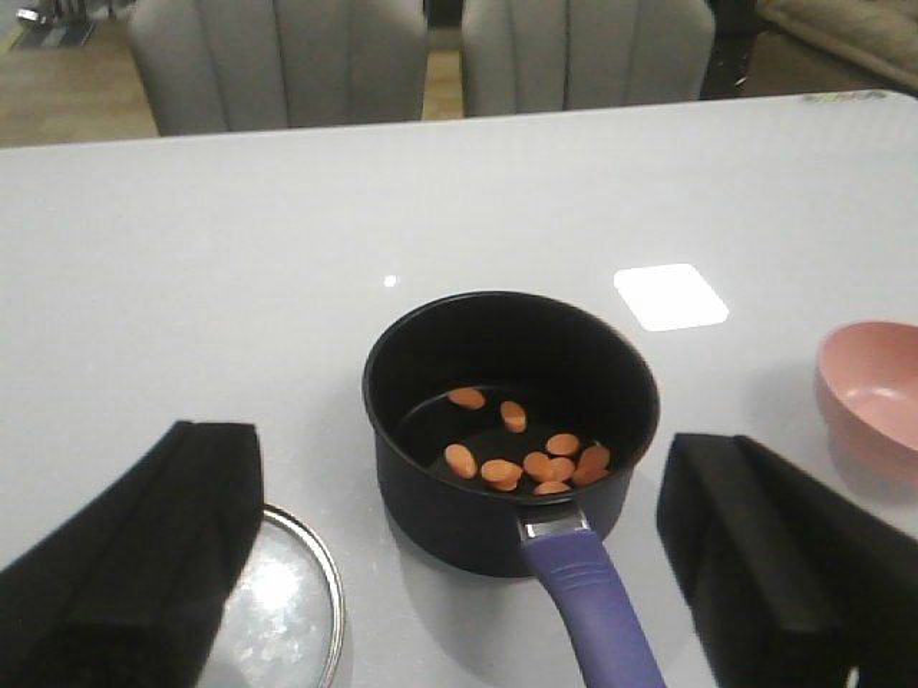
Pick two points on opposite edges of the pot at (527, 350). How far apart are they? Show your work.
True size: about 13.9 cm
Edge pixels: (382, 493), (626, 488)
Apparent size = sqrt((626 - 382)^2 + (493 - 488)^2) = 244 px
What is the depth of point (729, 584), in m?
0.083
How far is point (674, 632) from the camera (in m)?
0.385
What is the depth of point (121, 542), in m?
0.076
